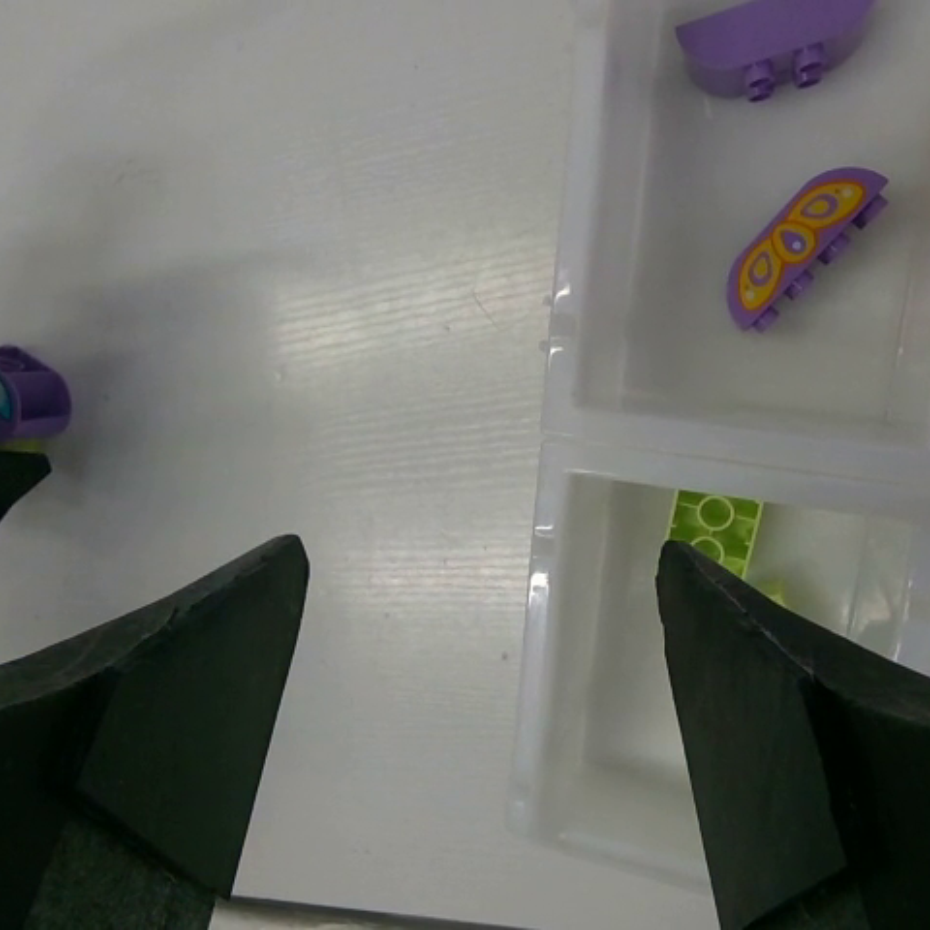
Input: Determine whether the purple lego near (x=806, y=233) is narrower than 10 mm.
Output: no
